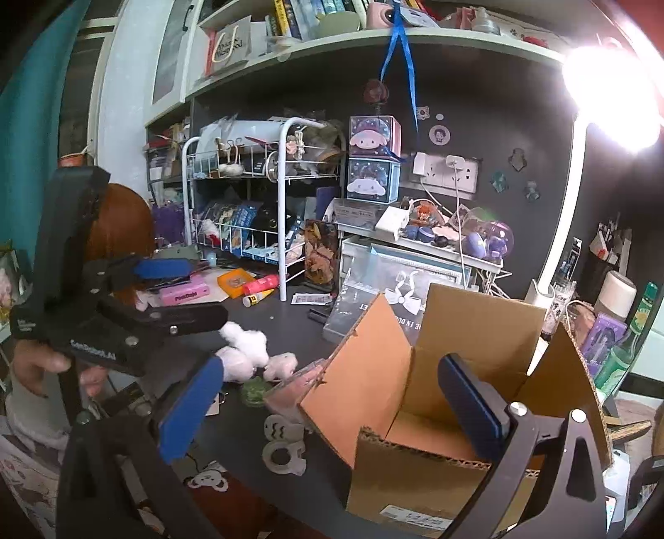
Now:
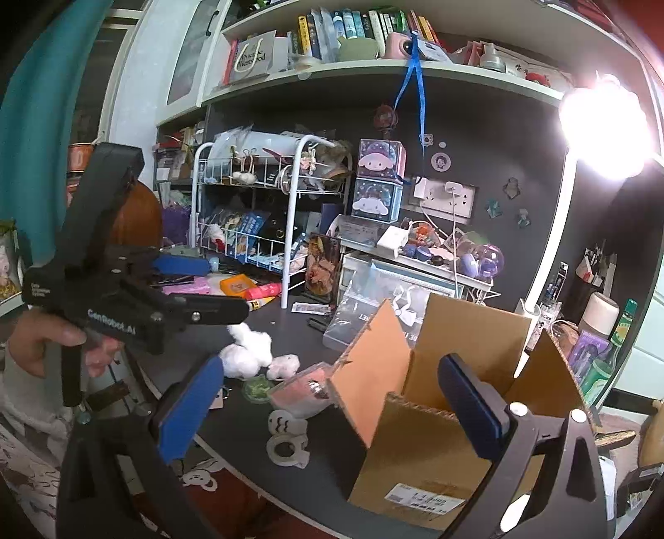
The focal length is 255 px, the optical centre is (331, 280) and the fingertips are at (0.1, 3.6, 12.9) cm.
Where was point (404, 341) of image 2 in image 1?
[402, 338]
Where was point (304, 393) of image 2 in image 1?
[301, 395]
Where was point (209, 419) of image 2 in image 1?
[206, 425]
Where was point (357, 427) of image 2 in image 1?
[337, 451]
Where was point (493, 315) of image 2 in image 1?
[500, 306]
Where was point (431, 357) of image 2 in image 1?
[434, 354]
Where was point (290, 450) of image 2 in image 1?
[287, 456]
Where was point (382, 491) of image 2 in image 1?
[375, 507]
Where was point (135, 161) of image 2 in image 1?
[91, 180]
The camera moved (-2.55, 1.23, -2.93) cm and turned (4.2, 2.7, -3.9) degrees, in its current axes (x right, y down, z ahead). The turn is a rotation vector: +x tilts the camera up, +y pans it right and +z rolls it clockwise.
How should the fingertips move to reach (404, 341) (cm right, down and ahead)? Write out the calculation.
Same point in image 1: (402, 338)
Lens distortion: small
Without the rotation = (402, 338) rotated by (-4.2, -2.7, 3.9) degrees = (386, 362)
Disparity in y = 362 - 341 = 21 px
Pixels from centre = 362 - 280 = 82 px
Depth = (focal length × move down - pixels from centre × move ahead) / disparity = (255 × 1.23 - 82 × (-2.93)) / 21 = (313.65 - (-240.26)) / 21 = 553.91 / 21 = 26.4 cm
Right of the camera ≈ 7.9 cm
Down from the camera ≈ 6.7 cm
From the fingertips = (right, down, depth) - fingertips = (7.9, 6.7, 26.4) - (0.1, 3.6, 12.9) = (7.8, 3.1, 13.5) cm
Between the fingers? no
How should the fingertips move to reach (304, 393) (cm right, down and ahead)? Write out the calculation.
Same point in image 1: (301, 395)
Lens distortion: small
Without the rotation = (301, 395) rotated by (-4.2, -2.7, 3.9) degrees = (279, 416)
Disparity in x = 279 - 304 = -25 px
Pixels from centre = 279 - 331 = -52 px
Depth = (focal length × move right - pixels from centre × move ahead) / disparity = (255 × (-2.55) - (-52) × (-2.93)) / (-25) = (-650.25 - 152.36) / (-25) = -802.61 / (-25) = 32.1 cm
Right of the camera ≈ -3.6 cm
Down from the camera ≈ 15.4 cm
From the fingertips = (right, down, depth) - fingertips = (-3.6, 15.4, 32.1) - (0.1, 3.6, 12.9) = (-3.7, 11.8, 19.2) cm
Between the fingers? no
